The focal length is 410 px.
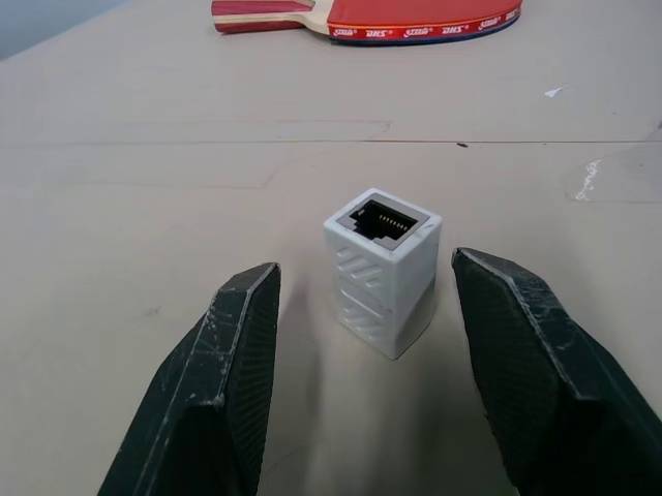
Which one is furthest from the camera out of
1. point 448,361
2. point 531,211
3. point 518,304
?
point 531,211

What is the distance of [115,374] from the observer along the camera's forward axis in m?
0.10

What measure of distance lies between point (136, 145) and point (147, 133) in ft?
0.04

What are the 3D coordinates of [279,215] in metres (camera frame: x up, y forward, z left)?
(0.012, 0.143, 0.018)

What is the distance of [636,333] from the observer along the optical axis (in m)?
0.09

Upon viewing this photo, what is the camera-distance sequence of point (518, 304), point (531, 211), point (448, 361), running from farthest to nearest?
1. point (531, 211)
2. point (448, 361)
3. point (518, 304)

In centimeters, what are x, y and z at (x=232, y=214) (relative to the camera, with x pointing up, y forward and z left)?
(1.2, 14.6, 3.5)

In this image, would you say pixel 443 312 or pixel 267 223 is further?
pixel 267 223

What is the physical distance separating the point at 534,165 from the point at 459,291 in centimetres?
7.8

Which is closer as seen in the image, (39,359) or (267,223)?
(39,359)

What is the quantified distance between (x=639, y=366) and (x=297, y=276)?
8.4 centimetres

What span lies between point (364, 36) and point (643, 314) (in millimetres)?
232

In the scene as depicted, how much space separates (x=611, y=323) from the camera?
0.310ft

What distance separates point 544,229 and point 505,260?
0.131 ft

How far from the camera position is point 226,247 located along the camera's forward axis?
0.13m

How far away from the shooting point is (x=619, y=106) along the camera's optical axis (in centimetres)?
18.0

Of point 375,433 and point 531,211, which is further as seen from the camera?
point 531,211

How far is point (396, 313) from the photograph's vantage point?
0.283ft

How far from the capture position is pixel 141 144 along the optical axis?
20.2 centimetres

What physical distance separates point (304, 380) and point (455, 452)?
35 mm

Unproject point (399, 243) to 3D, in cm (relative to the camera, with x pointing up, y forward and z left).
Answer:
(0.1, 8.3, -1.4)

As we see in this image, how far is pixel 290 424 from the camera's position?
0.285ft

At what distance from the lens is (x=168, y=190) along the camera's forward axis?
164 mm
